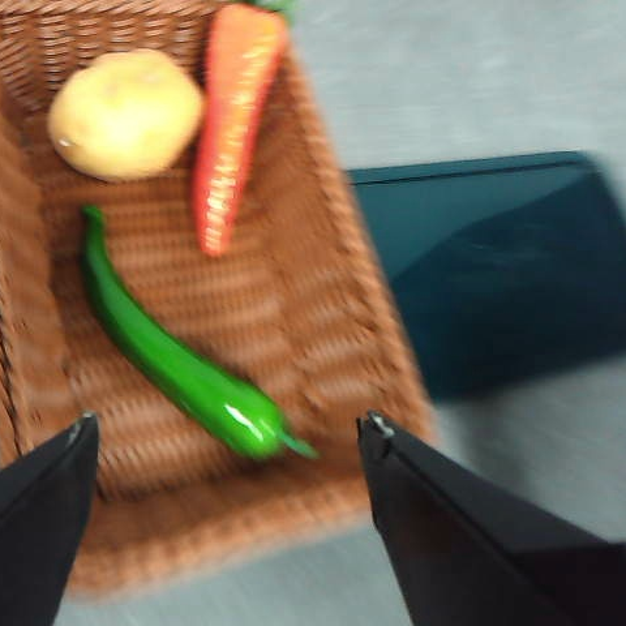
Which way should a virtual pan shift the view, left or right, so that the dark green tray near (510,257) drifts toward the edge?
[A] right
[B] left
B
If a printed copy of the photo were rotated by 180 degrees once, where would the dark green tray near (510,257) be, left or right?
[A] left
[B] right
A
